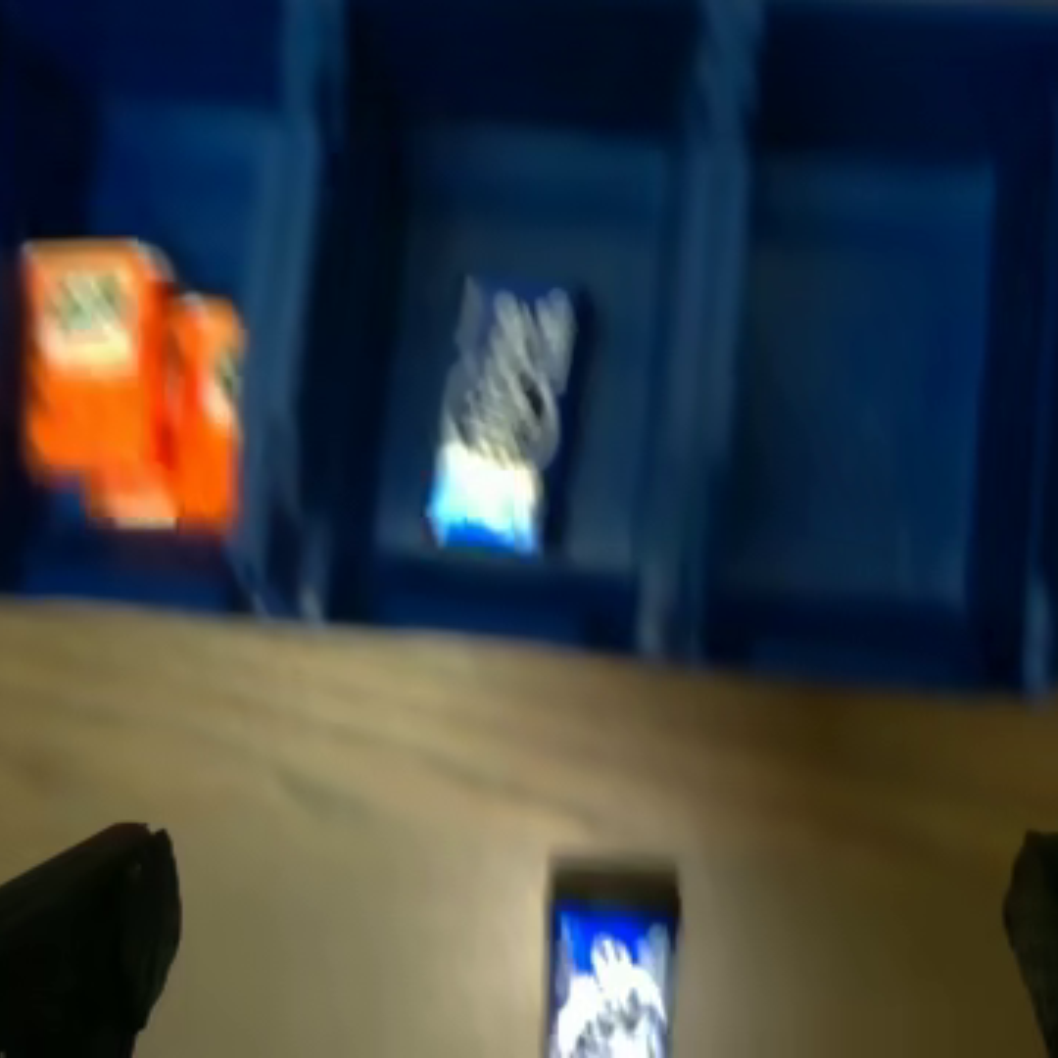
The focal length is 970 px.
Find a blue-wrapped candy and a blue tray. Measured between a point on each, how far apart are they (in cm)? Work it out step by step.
Blue-wrapped candy: pixel (498, 415), depth: about 28.2 cm
Blue tray: pixel (903, 386), depth: about 29.6 cm
Offset across the image: about 12.4 cm
Depth offset = 29.6 - 28.2 = 1.4 cm
Total distance = sqrt(offset across the image^2 + depth offset^2) = sqrt(12.4^2 + 1.4^2) = 12.5 cm
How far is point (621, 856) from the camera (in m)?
0.292
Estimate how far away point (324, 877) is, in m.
0.291
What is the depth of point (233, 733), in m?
0.294
